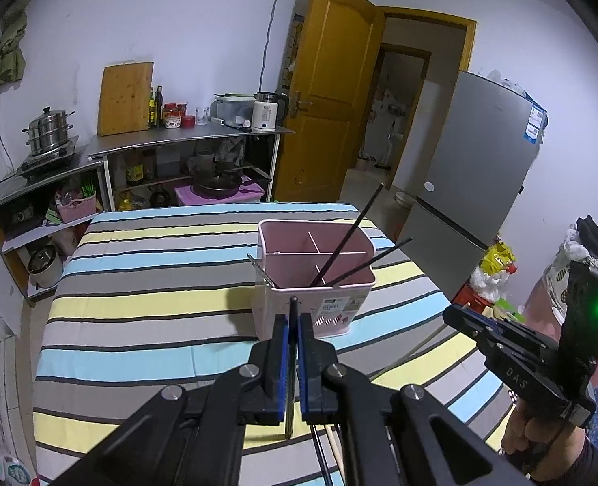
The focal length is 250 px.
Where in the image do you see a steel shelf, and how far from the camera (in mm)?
(188, 136), 1093 mm

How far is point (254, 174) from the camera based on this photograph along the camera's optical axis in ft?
5.683

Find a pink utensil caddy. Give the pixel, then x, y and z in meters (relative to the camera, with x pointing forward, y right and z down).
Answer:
[296, 269], at (0.317, -0.003, 0.034)

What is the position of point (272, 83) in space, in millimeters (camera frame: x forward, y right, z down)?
(1633, -189, -1233)

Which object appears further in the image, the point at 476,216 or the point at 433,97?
the point at 433,97

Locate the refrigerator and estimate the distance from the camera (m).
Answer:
(473,168), 0.946 m

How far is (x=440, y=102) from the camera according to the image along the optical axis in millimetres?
2240

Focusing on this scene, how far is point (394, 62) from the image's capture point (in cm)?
271.1

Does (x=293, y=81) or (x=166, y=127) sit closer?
(x=166, y=127)

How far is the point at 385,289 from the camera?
0.459 metres

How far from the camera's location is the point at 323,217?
667 mm

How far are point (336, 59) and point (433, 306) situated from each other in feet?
5.765

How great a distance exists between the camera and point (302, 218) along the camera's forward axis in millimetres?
643

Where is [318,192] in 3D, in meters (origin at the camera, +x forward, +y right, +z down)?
(2.184, 0.171, -0.444)

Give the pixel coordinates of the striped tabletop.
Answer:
(152, 286)

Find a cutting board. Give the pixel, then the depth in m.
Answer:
(123,99), 0.995 m

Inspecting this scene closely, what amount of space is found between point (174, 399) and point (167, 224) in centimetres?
52.7

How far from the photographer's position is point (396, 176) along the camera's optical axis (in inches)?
120.76

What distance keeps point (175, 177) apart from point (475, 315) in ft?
5.333

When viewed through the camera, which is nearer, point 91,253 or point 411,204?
point 91,253

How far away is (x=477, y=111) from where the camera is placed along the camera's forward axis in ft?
2.724

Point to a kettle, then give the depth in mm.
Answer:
[263, 114], 1291 mm

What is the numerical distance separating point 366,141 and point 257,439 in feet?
13.031
